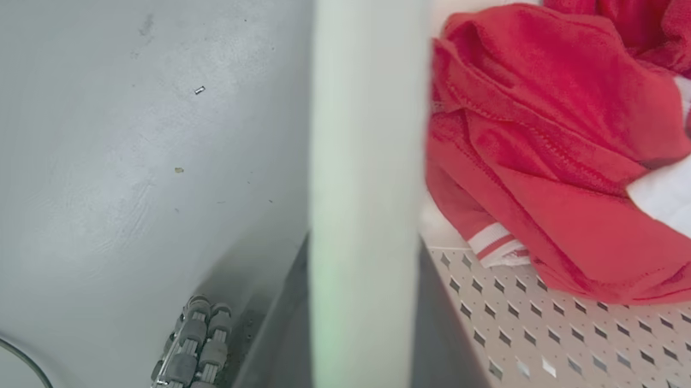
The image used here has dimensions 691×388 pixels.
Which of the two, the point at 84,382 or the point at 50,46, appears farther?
the point at 84,382

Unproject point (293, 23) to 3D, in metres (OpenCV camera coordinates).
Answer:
(-0.045, -0.150, 0.365)

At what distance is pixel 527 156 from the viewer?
19.1 centimetres

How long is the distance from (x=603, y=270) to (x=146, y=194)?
380 millimetres

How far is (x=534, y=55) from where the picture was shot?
0.18 metres

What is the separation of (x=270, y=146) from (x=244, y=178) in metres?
0.04

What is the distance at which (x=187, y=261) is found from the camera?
0.44 m

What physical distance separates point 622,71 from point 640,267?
0.10 m

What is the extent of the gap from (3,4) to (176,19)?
0.486 feet

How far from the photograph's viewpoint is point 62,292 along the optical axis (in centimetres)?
43.5

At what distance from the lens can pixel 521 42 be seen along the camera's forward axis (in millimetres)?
182

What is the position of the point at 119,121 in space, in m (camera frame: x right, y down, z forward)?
(-0.203, -0.065, 0.387)

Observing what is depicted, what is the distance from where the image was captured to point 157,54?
36.9cm

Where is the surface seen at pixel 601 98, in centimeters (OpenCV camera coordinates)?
(11.2, -4.2, 17.3)

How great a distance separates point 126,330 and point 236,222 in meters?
0.17

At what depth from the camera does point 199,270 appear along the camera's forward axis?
440mm

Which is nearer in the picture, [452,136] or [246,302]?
[452,136]

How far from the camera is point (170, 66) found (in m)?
0.37

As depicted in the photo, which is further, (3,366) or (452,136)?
(3,366)

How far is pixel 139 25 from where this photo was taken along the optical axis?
362mm

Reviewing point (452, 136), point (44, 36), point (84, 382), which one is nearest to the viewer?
point (452, 136)

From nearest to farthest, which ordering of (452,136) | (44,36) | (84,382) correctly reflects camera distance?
(452,136) < (44,36) < (84,382)

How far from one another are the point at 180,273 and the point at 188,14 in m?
0.25
